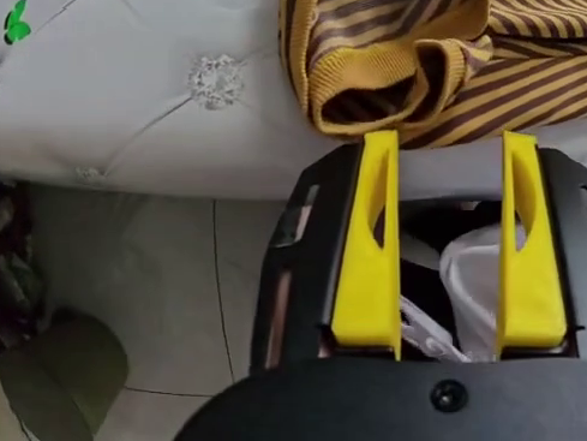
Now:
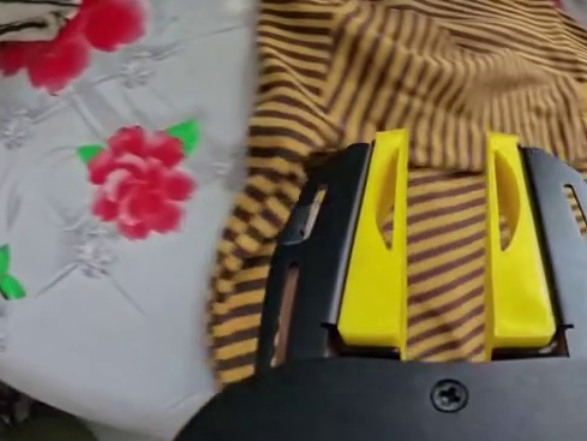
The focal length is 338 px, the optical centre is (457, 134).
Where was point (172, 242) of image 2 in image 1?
out of view
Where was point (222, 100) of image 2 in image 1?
out of view
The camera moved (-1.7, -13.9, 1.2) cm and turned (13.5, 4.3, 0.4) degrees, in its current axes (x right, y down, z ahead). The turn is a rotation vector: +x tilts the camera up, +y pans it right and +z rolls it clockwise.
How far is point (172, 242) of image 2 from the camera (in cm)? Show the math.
Match in image 1: out of view, so can't triangulate
Depth by eye ~ 15.9 cm
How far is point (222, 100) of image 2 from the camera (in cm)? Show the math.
Match in image 1: out of view, so can't triangulate
Depth by eye ~ 21.3 cm
